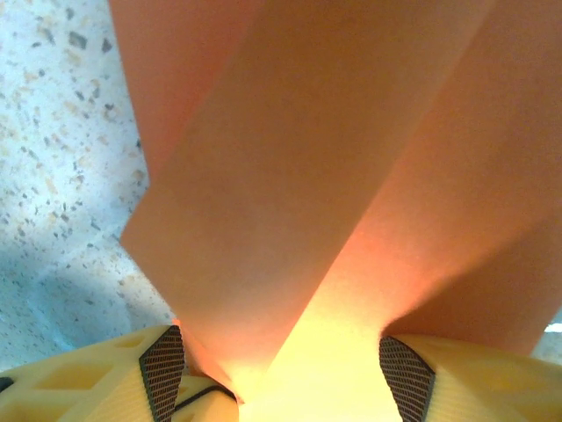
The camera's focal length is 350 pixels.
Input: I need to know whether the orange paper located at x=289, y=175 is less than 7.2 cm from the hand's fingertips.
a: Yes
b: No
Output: a
